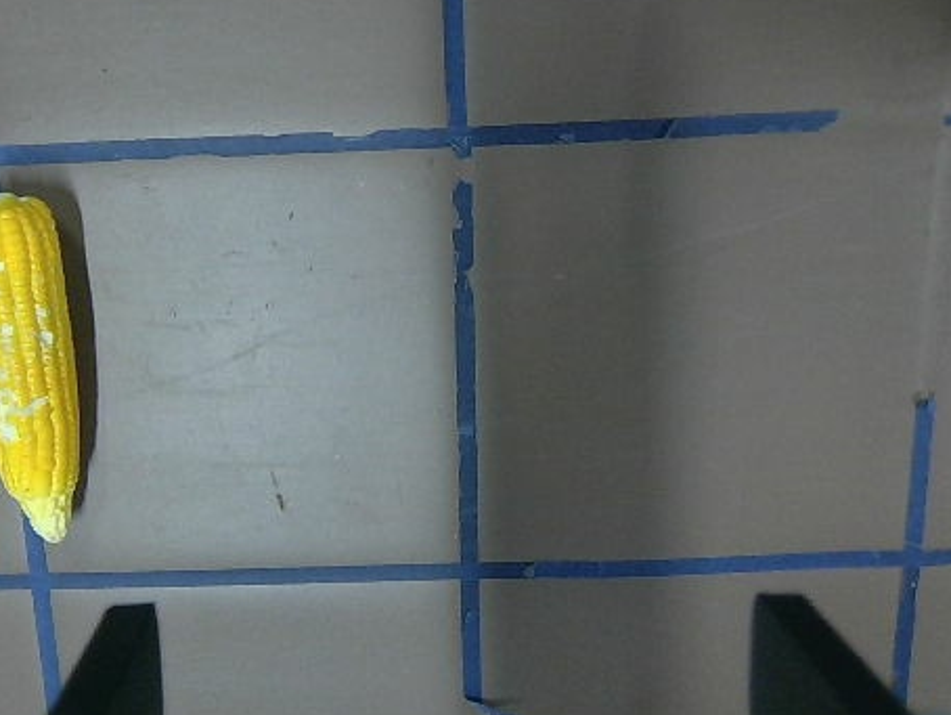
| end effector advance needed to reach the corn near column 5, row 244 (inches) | 11.4 |
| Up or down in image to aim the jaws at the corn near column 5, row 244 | up |
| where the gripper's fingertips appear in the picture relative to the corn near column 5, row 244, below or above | below |
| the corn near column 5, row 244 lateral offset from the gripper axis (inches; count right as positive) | -7.2 |
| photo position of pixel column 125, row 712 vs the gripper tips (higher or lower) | lower |
